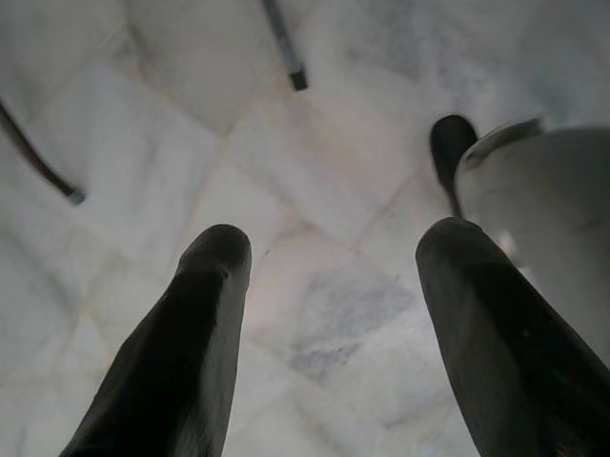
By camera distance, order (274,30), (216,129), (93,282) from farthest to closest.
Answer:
(93,282) → (216,129) → (274,30)

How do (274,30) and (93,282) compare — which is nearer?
(274,30)

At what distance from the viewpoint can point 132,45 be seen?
57.6 centimetres

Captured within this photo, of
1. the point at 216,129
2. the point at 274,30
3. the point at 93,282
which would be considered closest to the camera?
the point at 274,30

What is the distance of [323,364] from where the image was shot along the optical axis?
2.222 ft

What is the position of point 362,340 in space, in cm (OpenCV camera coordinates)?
(8.9, 19.0, 65.4)

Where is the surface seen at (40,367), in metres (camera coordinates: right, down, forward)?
(-0.600, 0.303, 0.829)

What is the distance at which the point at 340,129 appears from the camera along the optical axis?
572mm

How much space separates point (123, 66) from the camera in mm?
588

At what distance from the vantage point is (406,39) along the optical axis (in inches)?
20.80

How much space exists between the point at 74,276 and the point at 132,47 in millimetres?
442

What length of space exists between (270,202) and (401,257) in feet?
0.752

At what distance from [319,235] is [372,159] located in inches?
5.77

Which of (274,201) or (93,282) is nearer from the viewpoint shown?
(274,201)

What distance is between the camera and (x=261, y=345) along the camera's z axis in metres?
0.686

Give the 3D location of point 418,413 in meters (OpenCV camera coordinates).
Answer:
(0.191, 0.326, 0.673)

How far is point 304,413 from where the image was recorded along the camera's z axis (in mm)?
709

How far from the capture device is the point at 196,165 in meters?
0.615

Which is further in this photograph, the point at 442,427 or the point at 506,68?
the point at 442,427

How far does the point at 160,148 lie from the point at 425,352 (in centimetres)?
55.5

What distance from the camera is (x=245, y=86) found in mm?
569

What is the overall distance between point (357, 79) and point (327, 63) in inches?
1.96

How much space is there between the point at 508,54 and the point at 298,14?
29.4 cm
